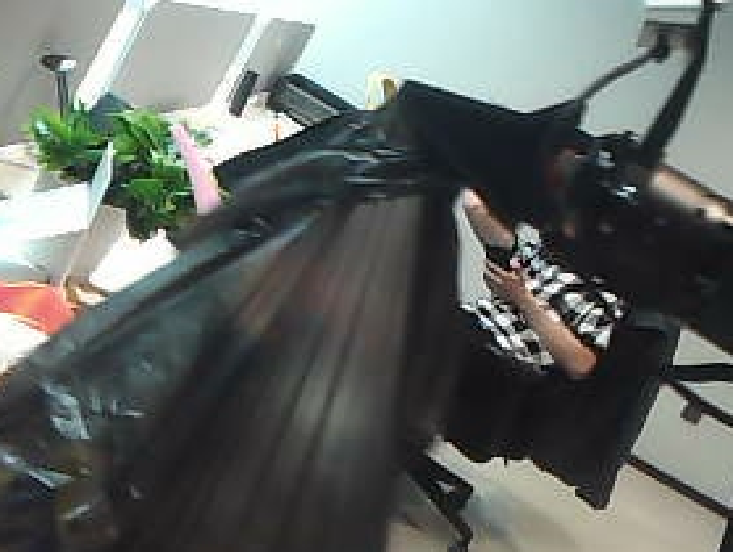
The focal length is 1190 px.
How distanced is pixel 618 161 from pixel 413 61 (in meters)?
4.591

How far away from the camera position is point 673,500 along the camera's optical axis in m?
5.353

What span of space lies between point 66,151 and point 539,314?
2141mm

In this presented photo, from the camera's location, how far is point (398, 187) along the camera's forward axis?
0.500m

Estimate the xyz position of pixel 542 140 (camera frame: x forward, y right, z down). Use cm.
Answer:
(49.6, 7.4, -5.7)

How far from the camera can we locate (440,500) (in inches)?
143.32

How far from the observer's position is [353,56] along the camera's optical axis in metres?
4.991

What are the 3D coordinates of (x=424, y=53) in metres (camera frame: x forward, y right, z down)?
(4.987, 0.244, -0.939)

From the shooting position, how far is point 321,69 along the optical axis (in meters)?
5.002

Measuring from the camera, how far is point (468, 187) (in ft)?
1.702

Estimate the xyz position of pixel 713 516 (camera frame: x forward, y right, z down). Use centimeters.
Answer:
(543.0, 156.4, 108.2)

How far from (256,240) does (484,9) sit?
4.659 metres

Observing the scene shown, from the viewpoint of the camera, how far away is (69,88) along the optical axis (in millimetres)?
2140

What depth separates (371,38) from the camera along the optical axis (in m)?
4.977

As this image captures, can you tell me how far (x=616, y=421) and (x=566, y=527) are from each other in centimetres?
90.4

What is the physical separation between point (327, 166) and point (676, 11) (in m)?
0.156

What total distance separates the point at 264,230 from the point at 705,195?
18.4 centimetres

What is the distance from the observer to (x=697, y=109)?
16.438 feet
